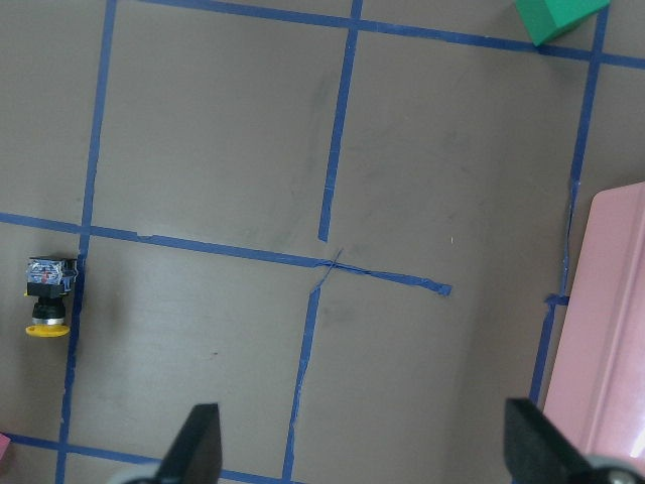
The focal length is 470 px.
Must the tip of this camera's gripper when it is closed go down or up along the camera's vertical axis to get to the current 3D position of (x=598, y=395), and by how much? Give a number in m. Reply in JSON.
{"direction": "down", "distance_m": 0.064}

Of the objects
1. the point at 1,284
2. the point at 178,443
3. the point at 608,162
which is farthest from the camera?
the point at 1,284

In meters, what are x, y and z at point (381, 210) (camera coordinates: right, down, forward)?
(0.057, -0.033, 0.468)

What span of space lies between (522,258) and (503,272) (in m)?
0.023

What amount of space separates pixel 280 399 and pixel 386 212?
0.725 ft

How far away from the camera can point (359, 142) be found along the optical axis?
46.3 centimetres

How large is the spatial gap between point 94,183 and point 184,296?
0.486 ft

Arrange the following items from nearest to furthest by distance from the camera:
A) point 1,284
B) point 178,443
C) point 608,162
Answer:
point 178,443 → point 608,162 → point 1,284

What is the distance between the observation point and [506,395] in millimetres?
474

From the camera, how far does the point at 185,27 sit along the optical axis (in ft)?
1.514

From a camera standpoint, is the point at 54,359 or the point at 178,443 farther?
the point at 54,359

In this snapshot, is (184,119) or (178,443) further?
(184,119)

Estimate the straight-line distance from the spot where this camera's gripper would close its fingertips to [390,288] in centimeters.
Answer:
31.7

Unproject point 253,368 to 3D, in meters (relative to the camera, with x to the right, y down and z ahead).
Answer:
(-0.073, 0.129, 0.482)

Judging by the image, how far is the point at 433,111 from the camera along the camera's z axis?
458 mm

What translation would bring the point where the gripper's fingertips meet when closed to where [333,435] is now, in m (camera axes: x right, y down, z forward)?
(-0.003, 0.140, 0.323)

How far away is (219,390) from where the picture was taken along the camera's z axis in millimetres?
485

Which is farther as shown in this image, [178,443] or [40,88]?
[40,88]

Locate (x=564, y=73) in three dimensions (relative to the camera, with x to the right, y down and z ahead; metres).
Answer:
(0.232, -0.164, 0.450)

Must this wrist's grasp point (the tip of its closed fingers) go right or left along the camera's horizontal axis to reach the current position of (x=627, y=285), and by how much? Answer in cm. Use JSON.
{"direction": "right", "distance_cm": 22.5}

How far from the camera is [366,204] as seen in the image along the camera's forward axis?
468 mm

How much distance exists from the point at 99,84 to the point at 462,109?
36.2 centimetres

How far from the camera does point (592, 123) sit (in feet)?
1.484

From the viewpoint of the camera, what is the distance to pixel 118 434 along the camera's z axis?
493 mm

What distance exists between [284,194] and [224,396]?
0.718 ft

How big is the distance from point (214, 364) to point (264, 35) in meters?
0.335

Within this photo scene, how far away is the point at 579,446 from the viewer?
38.6cm
